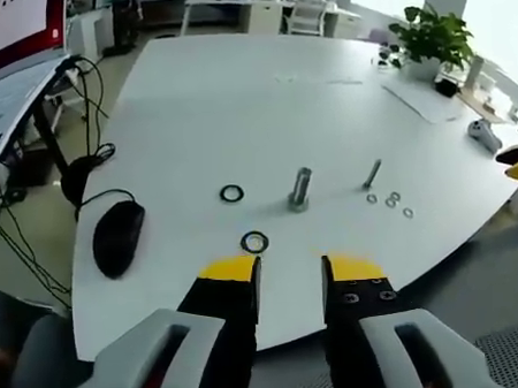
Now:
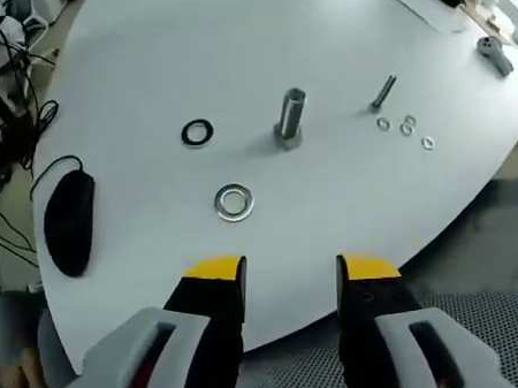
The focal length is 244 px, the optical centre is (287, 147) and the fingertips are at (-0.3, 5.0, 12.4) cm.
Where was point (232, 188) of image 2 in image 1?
[255, 234]
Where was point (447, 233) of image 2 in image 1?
[423, 286]
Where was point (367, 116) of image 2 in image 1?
[360, 193]
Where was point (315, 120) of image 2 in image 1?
[320, 192]
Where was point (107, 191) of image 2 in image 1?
[153, 221]
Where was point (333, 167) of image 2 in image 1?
[330, 226]
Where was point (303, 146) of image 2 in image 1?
[309, 210]
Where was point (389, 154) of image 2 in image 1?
[376, 221]
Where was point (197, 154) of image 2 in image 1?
[230, 209]
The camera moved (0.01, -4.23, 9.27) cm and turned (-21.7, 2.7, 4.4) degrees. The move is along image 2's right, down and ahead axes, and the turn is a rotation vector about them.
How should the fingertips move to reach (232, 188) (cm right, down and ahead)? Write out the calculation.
In image 1: (255, 234)
Lens distortion: too large to triangulate
Depth ≈ 22.8 cm
Right of the camera ≈ -5.3 cm
Down from the camera ≈ 4.0 cm
From the fingertips = (right, down, depth) - fingertips = (-5.3, 4.0, 22.8) - (-0.3, 5.0, 12.4) = (-5.0, -1.0, 10.4) cm
Between the fingers? no
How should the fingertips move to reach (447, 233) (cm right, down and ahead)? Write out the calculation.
In image 1: (423, 286)
Lens distortion: too large to triangulate
Depth ≈ 23.4 cm
Right of the camera ≈ 19.2 cm
Down from the camera ≈ 10.3 cm
From the fingertips = (right, down, depth) - fingertips = (19.2, 10.3, 23.4) - (-0.3, 5.0, 12.4) = (19.5, 5.3, 11.0) cm
Between the fingers? no
